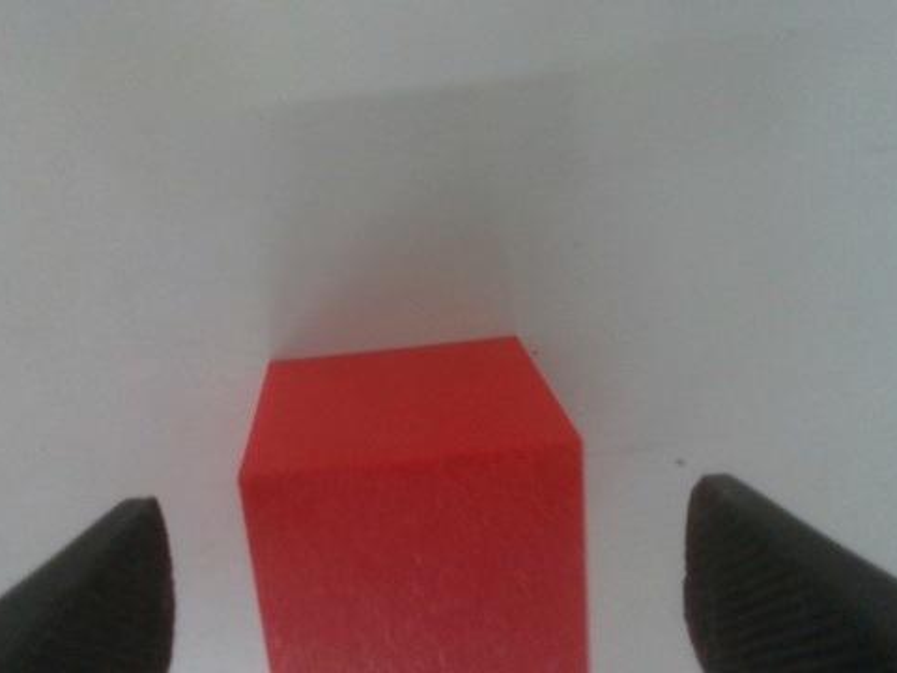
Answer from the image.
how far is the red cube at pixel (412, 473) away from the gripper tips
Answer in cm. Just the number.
1.2

